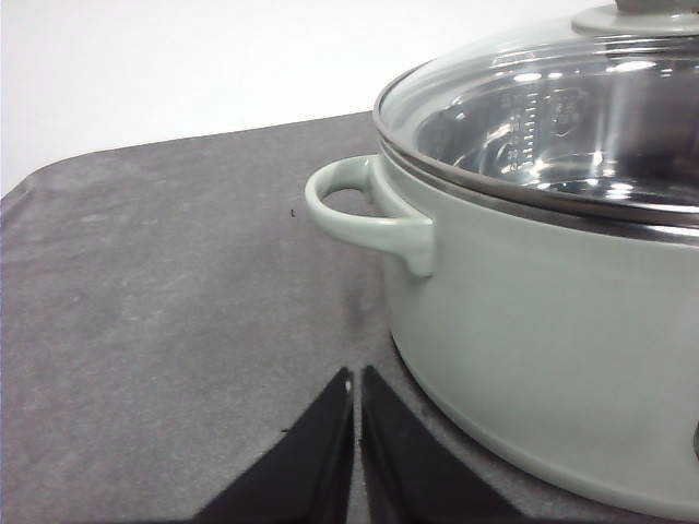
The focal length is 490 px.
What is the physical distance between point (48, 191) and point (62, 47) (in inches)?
7.41

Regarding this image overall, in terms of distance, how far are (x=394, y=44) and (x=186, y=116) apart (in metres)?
0.31

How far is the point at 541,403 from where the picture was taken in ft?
0.58

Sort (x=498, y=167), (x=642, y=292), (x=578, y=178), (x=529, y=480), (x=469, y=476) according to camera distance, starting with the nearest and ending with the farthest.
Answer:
1. (x=469, y=476)
2. (x=642, y=292)
3. (x=529, y=480)
4. (x=498, y=167)
5. (x=578, y=178)

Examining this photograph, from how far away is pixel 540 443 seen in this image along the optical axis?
0.620 feet

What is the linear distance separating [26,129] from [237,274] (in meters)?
0.49

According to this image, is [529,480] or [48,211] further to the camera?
[48,211]

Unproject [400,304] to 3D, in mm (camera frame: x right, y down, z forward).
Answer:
(17, 20, 231)

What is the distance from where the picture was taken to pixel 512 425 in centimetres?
19.5

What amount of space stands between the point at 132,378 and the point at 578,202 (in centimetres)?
28.3

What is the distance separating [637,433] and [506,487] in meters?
0.08

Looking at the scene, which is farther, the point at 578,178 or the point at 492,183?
the point at 578,178

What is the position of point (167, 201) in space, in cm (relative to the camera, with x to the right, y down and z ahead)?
(-21.2, -6.5, 53.8)

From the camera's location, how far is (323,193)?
218 millimetres

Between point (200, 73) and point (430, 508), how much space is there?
2.306 ft

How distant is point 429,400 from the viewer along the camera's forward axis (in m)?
0.27

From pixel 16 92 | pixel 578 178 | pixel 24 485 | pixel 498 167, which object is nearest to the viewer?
pixel 24 485

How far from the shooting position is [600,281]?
139 mm

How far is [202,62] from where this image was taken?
664mm

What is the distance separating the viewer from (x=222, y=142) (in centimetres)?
69.0

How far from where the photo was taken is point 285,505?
7.1 centimetres

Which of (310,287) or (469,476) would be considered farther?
(310,287)

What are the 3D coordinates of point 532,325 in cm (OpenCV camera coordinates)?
(5.5, 2.1, 16.2)
